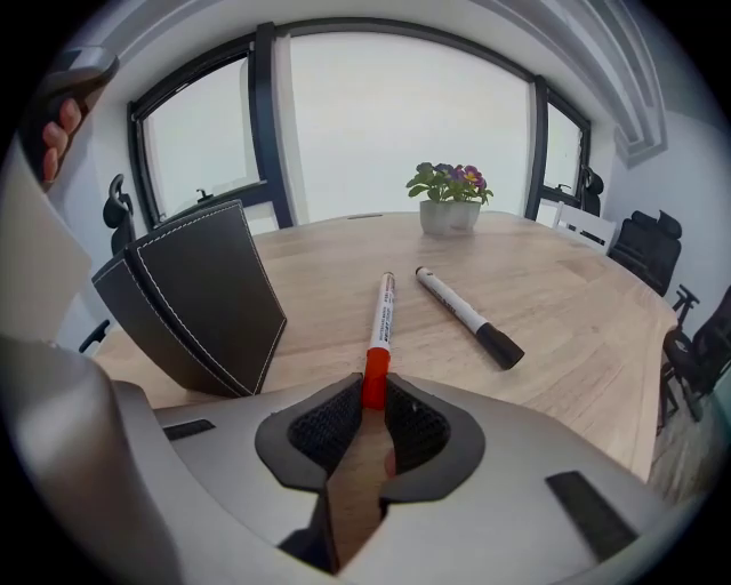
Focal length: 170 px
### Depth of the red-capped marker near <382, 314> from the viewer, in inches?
~5.7 in

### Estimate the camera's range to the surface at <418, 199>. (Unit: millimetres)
~897 mm

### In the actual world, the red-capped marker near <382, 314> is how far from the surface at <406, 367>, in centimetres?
~4.7 cm

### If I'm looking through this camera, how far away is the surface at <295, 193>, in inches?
~30.2 in

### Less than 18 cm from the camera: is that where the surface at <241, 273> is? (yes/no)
yes

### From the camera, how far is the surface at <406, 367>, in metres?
~0.116 m

